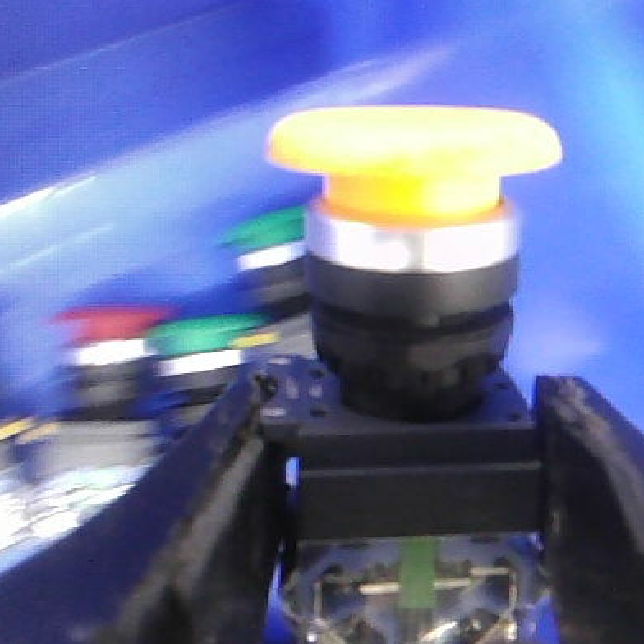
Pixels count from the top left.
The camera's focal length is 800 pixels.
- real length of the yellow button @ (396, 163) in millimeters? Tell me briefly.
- Judging from the image, the yellow button @ (396, 163) is about 35 mm long.
